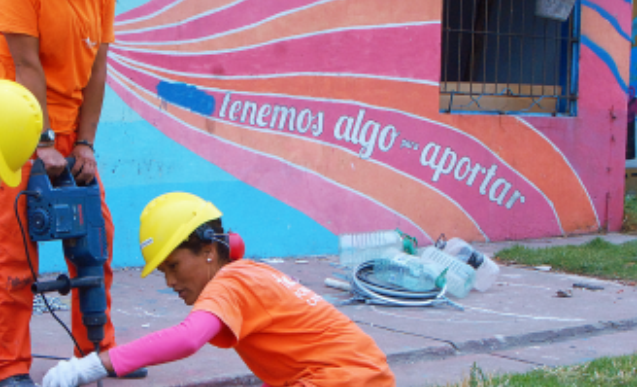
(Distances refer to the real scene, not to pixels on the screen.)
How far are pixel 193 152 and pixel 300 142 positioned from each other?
1.08 meters

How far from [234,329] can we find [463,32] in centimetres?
698

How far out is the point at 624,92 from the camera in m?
10.5

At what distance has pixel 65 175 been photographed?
3.61 meters

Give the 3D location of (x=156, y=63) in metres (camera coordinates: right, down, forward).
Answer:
(-1.30, -1.04, 6.96)

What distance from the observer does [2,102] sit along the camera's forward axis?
274 cm

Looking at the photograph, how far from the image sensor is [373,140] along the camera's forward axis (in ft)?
27.3

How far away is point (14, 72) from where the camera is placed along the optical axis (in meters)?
3.78

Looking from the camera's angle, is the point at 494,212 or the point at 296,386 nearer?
the point at 296,386

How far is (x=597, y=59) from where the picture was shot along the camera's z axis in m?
10.1

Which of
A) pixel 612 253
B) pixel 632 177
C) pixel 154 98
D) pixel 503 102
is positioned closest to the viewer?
pixel 154 98

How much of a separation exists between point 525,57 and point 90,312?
7.95 metres

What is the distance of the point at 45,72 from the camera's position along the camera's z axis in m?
3.85

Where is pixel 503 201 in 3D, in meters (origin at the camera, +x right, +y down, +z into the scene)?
(1.90, 0.08, 9.35)

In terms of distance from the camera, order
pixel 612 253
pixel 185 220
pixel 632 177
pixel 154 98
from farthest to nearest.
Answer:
pixel 632 177
pixel 612 253
pixel 154 98
pixel 185 220

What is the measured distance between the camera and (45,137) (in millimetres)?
3527

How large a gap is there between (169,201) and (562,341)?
3.11 metres

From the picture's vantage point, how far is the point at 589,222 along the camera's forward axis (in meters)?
10.2

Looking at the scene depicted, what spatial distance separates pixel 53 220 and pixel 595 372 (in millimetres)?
2600

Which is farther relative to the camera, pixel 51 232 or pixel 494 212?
pixel 494 212

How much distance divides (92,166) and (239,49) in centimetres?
369

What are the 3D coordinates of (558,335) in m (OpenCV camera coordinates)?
(1.42, 0.85, 5.44)

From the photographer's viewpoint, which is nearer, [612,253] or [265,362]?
[265,362]
